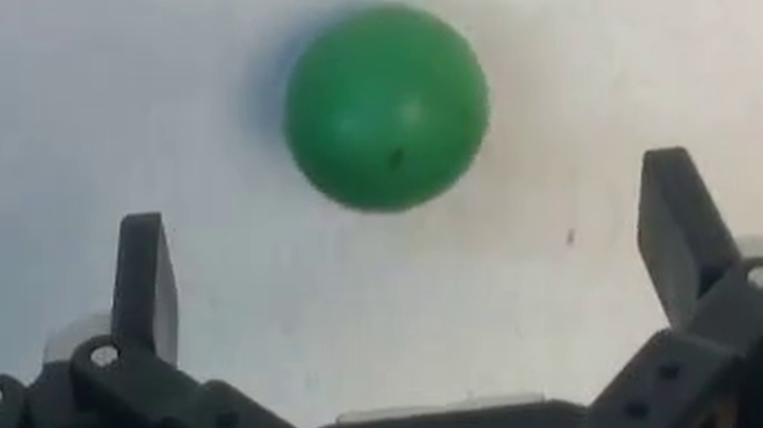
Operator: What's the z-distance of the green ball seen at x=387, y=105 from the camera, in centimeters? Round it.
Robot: 28
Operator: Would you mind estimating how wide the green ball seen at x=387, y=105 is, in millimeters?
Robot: 44
